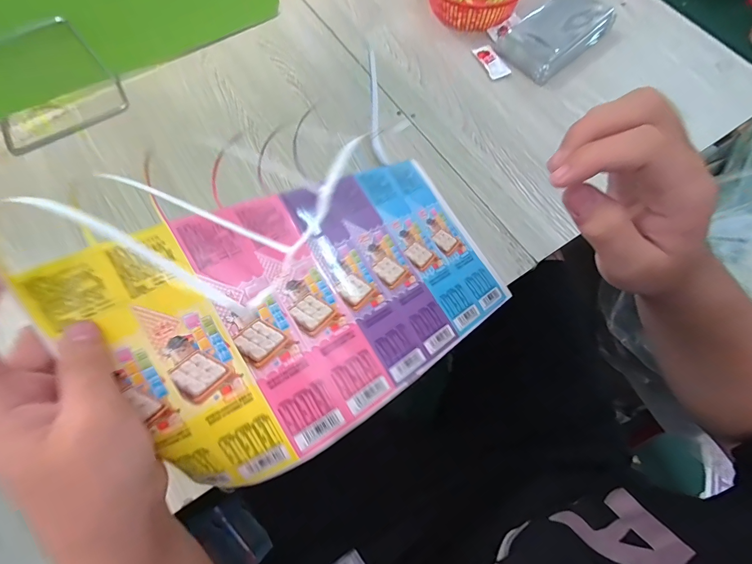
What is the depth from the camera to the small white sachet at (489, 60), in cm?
46.7
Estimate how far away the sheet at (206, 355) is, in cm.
28.5
